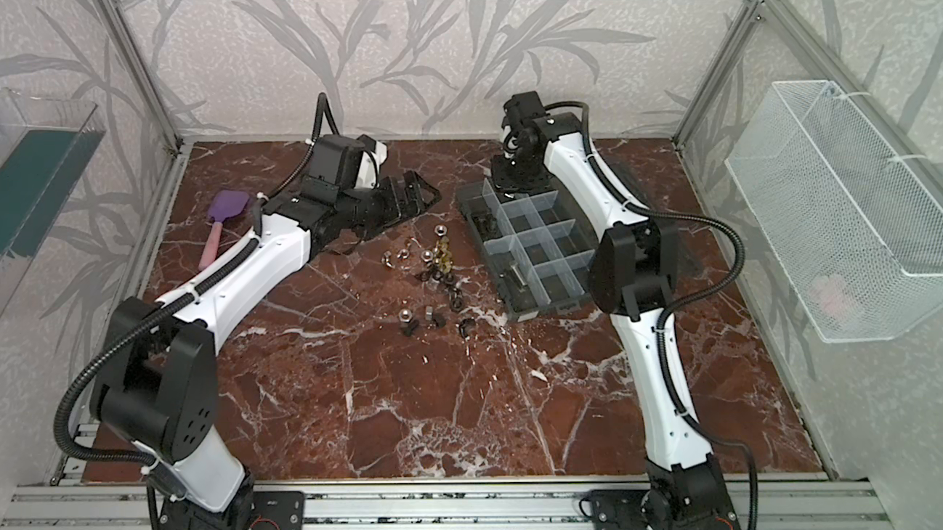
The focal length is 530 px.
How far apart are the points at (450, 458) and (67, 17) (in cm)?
95.2
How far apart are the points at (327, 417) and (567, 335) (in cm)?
43.2
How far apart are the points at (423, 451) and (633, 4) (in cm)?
88.8
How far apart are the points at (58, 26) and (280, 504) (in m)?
0.83
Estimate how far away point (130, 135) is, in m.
1.12
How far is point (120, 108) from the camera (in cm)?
107.8
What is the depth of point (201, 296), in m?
0.50
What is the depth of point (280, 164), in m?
1.20
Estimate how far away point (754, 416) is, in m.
0.85
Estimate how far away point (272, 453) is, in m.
0.82
